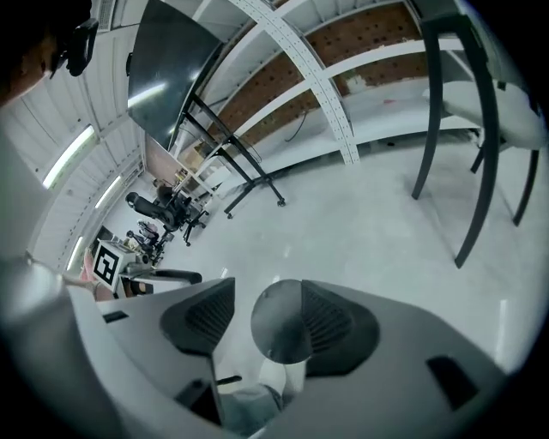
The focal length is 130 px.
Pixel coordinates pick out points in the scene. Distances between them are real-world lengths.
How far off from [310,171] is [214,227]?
4.216 feet

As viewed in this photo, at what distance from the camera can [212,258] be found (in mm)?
1153

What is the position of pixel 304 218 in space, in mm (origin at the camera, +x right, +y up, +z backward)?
(222, 7, -763)

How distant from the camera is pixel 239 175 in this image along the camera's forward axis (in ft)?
5.526

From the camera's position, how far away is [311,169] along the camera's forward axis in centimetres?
104.4

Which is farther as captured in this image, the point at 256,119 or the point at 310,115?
the point at 310,115

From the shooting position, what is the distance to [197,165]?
1.704 meters

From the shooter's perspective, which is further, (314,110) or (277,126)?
(277,126)

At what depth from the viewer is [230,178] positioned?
1948 mm

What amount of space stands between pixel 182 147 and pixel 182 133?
0.332 meters

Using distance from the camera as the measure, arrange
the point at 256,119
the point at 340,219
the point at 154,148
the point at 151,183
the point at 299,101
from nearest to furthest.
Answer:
the point at 340,219
the point at 256,119
the point at 299,101
the point at 154,148
the point at 151,183

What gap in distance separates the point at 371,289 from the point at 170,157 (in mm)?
4399

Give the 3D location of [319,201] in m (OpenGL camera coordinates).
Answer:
(0.323, 0.108, -0.762)

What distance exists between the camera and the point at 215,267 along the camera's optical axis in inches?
40.54

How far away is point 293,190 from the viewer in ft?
3.310

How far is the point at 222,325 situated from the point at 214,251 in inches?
49.95

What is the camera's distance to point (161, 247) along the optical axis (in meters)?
3.655

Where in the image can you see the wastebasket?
(284,321)
